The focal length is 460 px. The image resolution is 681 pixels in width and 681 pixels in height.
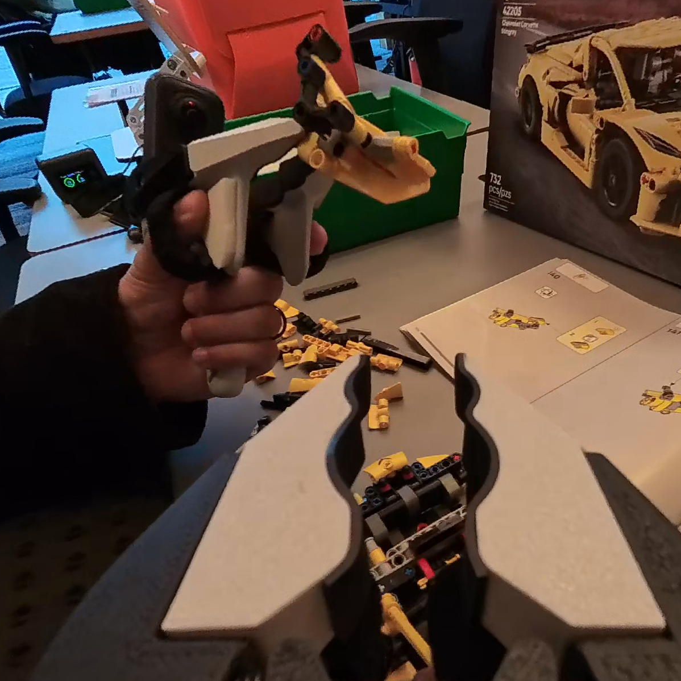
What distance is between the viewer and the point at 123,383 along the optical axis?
28.3 cm

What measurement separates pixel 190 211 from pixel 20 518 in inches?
8.38

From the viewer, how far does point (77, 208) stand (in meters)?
0.749

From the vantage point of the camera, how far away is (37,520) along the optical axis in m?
0.295

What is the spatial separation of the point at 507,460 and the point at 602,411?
235 millimetres

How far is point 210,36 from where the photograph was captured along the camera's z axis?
0.920 metres

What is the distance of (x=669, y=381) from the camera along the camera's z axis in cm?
27.6

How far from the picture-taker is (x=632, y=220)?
40.3 cm

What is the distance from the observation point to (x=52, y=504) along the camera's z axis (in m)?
0.292

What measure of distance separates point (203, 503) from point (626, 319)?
15.28 inches

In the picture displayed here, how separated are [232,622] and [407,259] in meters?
0.478

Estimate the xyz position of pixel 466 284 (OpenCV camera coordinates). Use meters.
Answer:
(0.129, -0.053, 0.454)

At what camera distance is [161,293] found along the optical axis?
0.930 ft

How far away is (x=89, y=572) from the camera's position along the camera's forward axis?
259 mm

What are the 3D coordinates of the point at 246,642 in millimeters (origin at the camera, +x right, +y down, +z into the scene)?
(-12, 41, 60)

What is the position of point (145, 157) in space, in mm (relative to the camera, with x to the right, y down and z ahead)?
(-117, -111, 338)
